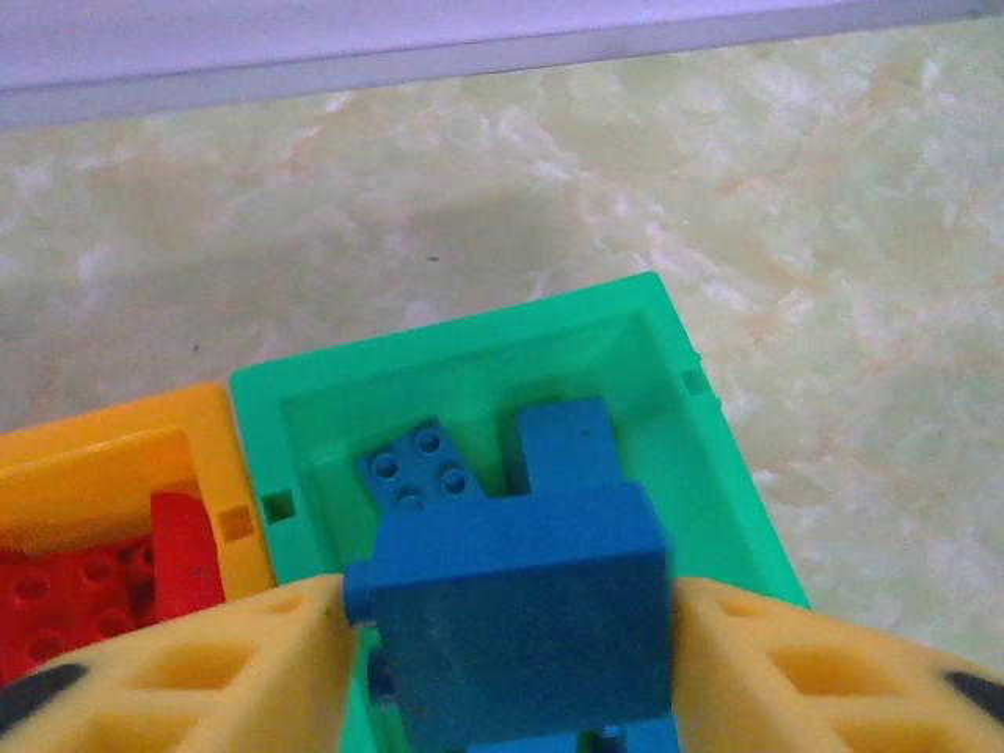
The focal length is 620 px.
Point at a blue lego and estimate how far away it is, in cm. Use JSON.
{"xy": [527, 581], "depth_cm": 7.7}
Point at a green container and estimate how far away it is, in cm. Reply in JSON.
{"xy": [469, 338], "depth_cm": 16.1}
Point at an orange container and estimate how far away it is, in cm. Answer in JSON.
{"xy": [110, 446], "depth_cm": 13.7}
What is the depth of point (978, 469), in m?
0.27
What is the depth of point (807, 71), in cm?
33.6
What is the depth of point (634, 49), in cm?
32.5
